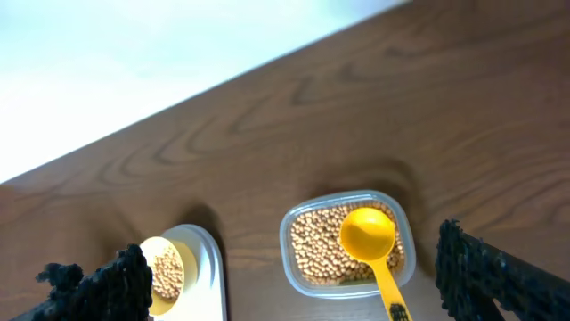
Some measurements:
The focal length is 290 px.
required lateral move for the bowl seen at <353, 289> - Right.
the yellow scoop seen at <367, 228> offset left or right of the jaws - 10.5 cm to the right.
Cam view up-or-down from the gripper axis for the bowl seen at <353, 289> - Down.
